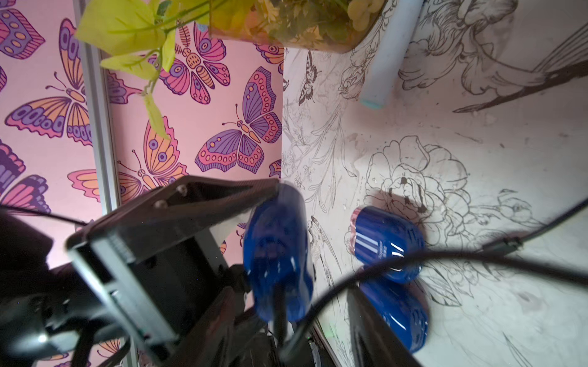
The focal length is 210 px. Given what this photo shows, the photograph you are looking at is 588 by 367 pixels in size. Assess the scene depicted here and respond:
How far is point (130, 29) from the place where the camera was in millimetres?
156

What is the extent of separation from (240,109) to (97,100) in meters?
0.30

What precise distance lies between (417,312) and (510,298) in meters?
0.07

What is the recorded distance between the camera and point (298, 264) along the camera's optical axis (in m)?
0.09

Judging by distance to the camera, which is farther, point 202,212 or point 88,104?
point 88,104

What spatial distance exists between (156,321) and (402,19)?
259 mm

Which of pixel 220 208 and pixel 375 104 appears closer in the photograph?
pixel 220 208

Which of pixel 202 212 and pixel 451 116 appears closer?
pixel 202 212

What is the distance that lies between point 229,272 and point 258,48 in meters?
0.55

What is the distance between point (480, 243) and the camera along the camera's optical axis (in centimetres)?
14.7

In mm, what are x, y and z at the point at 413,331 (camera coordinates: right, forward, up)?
(97, 174, -113)

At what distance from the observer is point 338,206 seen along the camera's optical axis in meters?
0.30

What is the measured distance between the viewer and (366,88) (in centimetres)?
19.1

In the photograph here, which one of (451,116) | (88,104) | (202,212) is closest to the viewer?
(202,212)

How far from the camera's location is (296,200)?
117mm

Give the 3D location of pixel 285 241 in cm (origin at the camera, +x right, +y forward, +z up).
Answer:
(-0.4, 9.0, -2.3)

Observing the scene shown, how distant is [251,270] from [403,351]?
6.0 centimetres

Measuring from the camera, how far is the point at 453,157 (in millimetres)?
159

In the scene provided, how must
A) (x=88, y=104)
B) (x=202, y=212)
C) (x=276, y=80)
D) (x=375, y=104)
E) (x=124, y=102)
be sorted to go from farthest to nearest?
(x=276, y=80), (x=124, y=102), (x=88, y=104), (x=375, y=104), (x=202, y=212)

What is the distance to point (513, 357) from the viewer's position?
134mm

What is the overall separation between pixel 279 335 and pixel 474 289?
0.492ft

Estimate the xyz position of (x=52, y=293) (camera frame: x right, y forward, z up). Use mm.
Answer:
(-143, 121, -61)

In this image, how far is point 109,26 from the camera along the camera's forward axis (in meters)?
0.14
